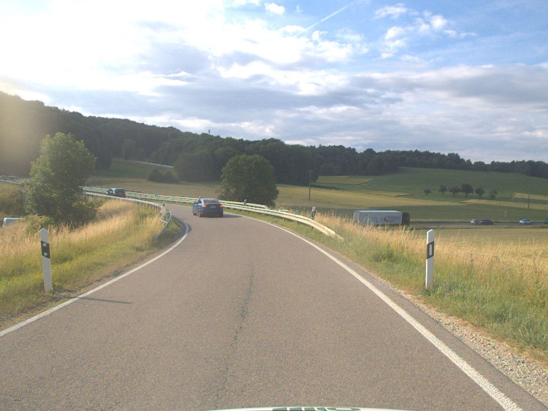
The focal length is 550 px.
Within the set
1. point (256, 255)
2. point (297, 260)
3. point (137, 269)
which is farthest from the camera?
point (256, 255)

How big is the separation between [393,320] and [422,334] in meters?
0.85

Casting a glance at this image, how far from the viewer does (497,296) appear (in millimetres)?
8115

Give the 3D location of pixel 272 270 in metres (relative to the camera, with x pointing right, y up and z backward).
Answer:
(-0.04, -1.40, -12.50)

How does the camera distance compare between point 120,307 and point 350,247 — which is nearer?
point 120,307

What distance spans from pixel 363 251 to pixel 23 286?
8527 millimetres

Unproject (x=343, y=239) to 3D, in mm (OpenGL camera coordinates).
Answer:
(2207, -1047, -17562)

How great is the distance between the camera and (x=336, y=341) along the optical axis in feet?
19.9

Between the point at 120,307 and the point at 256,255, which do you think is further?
the point at 256,255

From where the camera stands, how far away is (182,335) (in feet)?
21.1

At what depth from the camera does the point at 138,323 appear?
7.15m

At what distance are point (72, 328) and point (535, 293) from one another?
7112 mm

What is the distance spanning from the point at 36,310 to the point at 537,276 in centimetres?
839

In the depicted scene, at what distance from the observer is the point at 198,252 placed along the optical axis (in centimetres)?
1710

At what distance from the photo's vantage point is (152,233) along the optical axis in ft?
65.4

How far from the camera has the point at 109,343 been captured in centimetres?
611

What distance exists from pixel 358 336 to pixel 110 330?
2987 millimetres

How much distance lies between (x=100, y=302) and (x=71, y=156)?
3855cm

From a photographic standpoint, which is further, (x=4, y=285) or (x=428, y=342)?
(x=4, y=285)

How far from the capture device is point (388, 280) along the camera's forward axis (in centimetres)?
1061

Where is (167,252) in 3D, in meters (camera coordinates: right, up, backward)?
(-3.34, -1.41, -17.44)

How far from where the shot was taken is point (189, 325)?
22.9 feet

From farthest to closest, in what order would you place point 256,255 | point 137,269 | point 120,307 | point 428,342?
point 256,255 → point 137,269 → point 120,307 → point 428,342
